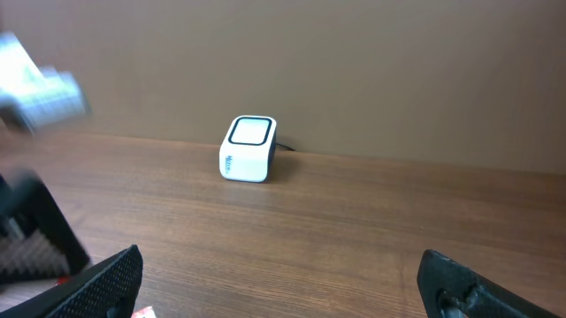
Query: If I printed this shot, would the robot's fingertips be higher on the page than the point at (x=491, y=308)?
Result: Yes.
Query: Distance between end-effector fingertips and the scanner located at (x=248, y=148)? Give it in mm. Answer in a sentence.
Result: The gap between the jaw tips and the scanner located at (x=248, y=148) is about 416 mm.
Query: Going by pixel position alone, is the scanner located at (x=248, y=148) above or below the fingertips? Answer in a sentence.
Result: In the 2D image, the scanner located at (x=248, y=148) is above the fingertips.
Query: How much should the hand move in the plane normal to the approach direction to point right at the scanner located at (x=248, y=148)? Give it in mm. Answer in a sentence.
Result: It's 58 mm left and 123 mm down in the gripper's frame.
